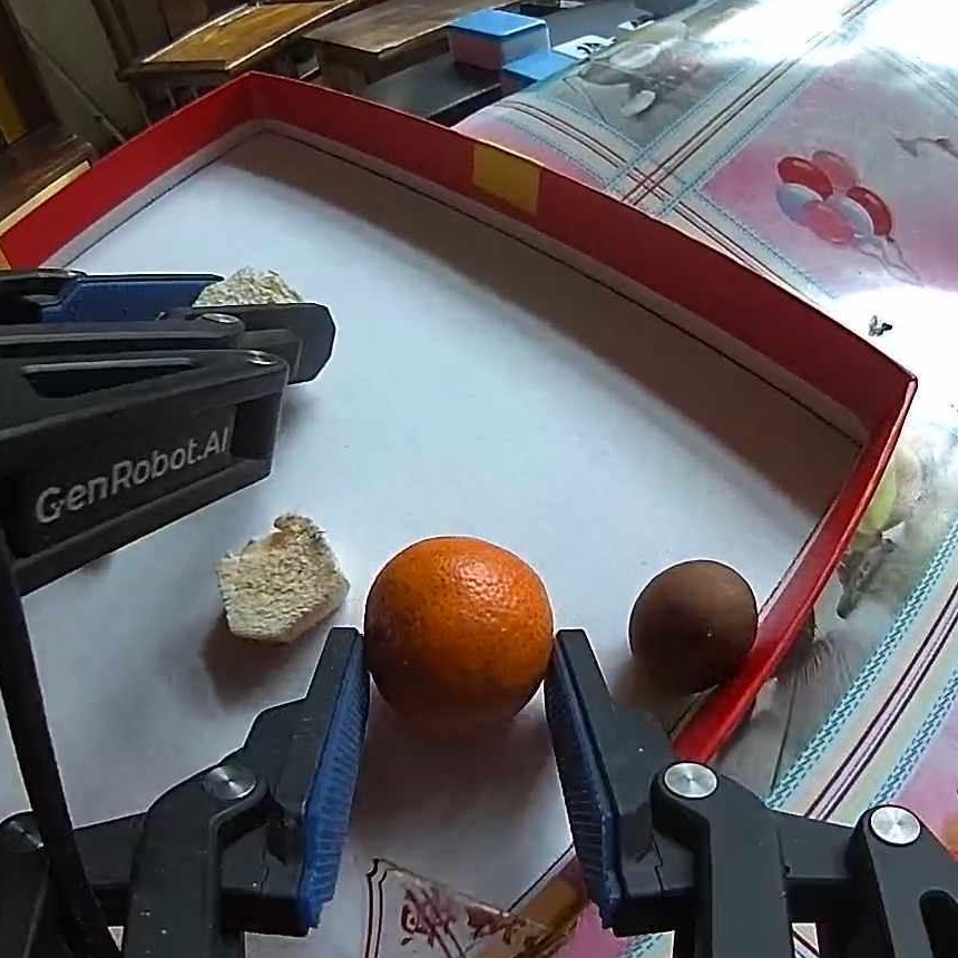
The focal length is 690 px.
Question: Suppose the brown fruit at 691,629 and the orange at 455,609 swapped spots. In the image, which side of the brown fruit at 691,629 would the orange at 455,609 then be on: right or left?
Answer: right

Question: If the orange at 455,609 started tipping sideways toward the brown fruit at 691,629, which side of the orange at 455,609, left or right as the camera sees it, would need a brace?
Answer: right

